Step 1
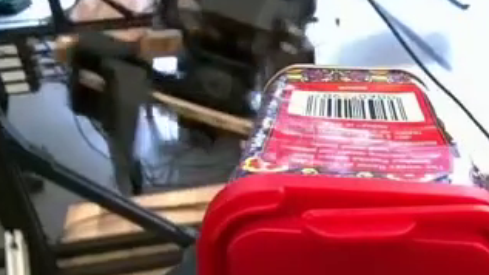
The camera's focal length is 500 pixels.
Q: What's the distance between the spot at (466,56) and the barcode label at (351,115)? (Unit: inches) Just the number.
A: 146.3
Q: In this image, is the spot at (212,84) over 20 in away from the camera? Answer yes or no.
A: No
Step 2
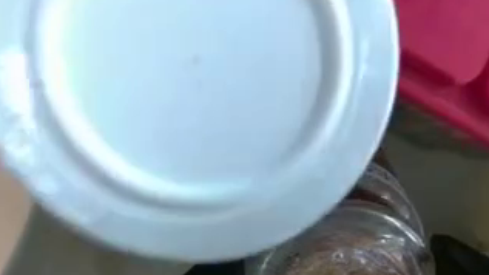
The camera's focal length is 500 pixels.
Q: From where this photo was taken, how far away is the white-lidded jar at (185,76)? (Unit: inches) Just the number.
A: 2.2
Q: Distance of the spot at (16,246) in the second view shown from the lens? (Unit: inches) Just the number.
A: 6.5
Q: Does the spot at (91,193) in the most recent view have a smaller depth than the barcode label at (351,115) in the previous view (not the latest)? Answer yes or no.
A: Yes
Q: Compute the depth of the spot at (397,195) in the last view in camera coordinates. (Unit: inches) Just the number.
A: 4.0
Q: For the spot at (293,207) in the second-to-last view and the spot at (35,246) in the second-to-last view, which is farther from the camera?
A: spot at (35,246) in the second-to-last view
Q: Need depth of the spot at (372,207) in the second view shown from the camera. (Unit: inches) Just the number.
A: 3.7
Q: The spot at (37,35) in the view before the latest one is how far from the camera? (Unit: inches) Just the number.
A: 67.6
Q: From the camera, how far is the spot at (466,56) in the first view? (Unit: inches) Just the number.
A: 135.1
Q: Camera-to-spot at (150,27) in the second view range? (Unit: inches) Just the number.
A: 2.2
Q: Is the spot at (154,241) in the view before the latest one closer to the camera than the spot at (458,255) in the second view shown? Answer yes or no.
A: No
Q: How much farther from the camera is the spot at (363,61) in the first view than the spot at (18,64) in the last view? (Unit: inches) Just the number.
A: 131.0
